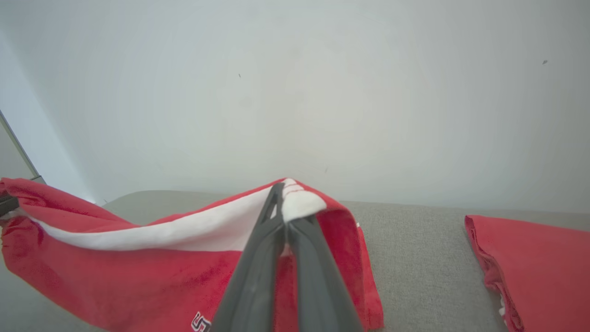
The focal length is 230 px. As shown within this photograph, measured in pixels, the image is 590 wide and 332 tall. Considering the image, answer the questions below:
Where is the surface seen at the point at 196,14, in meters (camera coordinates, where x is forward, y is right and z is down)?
(0.522, -0.230, -0.395)

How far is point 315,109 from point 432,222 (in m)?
0.331

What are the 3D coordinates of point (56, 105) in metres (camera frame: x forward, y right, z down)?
(0.860, -0.946, -0.308)

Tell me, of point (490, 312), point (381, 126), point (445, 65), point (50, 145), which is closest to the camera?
point (490, 312)

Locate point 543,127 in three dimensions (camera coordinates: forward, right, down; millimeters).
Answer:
(387, 445, -99)

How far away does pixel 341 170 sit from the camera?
0.558m

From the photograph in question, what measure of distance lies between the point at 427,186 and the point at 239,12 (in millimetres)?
560

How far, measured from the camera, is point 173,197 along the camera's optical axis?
0.578 metres

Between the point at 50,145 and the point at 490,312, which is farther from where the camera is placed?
the point at 50,145

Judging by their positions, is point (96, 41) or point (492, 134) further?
point (96, 41)

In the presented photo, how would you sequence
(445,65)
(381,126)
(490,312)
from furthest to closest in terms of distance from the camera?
(381,126) → (445,65) → (490,312)

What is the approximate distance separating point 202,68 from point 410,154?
1.786 ft

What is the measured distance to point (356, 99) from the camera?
48.0 centimetres

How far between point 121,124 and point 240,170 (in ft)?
1.548

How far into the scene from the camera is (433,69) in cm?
41.2

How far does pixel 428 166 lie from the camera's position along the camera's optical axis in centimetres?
48.3

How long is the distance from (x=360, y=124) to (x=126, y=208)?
591 millimetres

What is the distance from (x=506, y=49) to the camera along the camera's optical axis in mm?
362

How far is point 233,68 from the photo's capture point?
547 mm

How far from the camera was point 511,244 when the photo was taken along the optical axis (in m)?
0.240

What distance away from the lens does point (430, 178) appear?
1.616 feet

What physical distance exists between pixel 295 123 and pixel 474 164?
389 millimetres

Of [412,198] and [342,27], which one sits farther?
[412,198]
